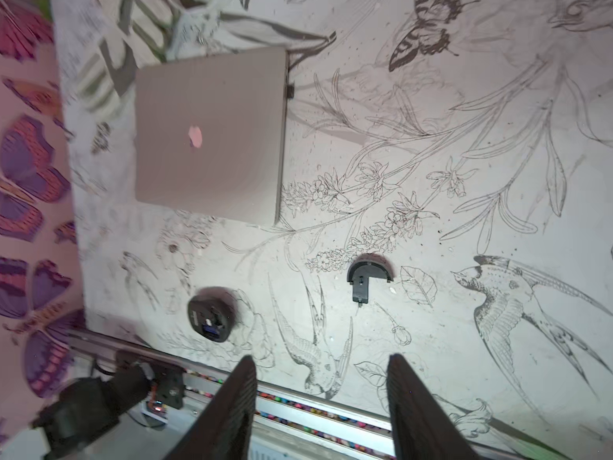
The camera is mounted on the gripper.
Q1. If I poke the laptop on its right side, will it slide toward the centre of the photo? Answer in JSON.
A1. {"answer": "no"}

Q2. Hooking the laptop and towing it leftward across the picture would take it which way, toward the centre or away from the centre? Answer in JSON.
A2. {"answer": "away from the centre"}

